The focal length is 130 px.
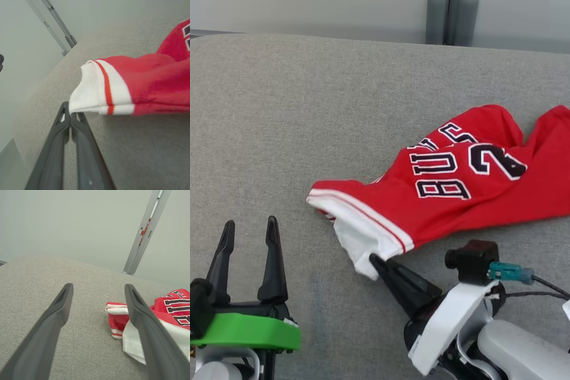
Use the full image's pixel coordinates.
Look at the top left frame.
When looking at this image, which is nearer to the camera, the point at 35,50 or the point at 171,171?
the point at 171,171

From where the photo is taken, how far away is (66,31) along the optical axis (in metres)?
1.099

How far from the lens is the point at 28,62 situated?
2.504 feet

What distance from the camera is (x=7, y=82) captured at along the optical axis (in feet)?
2.294

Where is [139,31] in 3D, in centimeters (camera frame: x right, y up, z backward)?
(9.5, 13.8, -31.0)

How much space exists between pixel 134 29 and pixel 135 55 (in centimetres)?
11.8

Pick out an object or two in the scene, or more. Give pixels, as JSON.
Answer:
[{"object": "garment", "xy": [160, 79]}]

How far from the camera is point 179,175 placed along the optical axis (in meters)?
0.127

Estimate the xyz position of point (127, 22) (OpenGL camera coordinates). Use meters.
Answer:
(0.089, 0.204, -0.389)

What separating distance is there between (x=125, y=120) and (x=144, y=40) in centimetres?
17.7

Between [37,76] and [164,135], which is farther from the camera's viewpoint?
[37,76]

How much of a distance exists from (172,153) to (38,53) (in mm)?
857

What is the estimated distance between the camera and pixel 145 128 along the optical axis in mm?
165

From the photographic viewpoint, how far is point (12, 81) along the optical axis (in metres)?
0.723

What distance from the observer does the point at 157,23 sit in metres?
0.300

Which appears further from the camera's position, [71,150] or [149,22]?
[149,22]

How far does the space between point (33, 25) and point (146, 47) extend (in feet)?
2.478

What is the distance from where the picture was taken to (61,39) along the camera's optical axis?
0.931 metres
